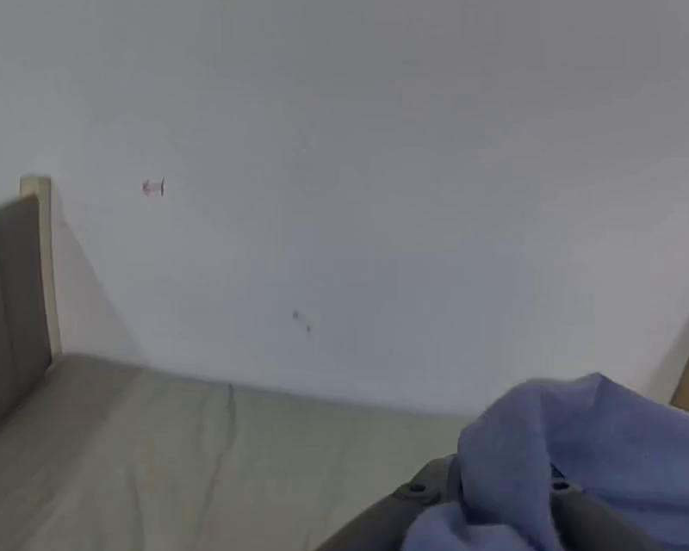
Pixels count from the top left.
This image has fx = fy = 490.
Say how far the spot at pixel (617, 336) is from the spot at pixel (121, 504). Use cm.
Around 104.5 cm.
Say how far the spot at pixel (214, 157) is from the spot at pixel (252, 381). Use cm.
Around 47.7 cm.
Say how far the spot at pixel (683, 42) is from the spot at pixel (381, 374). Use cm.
Around 95.1 cm.
